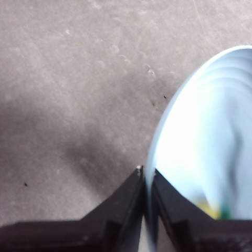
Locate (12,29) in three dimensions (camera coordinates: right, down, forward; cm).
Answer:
(-15.4, -13.3, 34.2)

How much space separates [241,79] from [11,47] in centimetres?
29.1

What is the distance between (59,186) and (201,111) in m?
0.186

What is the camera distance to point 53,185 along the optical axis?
0.905 feet

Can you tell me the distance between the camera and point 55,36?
356mm

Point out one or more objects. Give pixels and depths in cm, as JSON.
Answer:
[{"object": "plate", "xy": [226, 147], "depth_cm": 18.3}]

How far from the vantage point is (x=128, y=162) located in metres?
0.309

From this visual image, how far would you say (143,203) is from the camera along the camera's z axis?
11.6cm

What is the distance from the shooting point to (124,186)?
0.345 ft

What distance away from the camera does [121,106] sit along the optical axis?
341 millimetres

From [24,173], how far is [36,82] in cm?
11.9

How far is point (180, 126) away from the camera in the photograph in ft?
0.517

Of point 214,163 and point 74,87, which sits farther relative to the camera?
point 74,87

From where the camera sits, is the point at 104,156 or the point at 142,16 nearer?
the point at 104,156

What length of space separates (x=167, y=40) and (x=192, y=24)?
80 mm

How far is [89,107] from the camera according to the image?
12.82 inches

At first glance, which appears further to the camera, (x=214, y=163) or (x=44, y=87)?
(x=44, y=87)

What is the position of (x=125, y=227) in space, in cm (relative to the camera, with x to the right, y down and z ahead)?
(0.0, 3.4, 8.0)
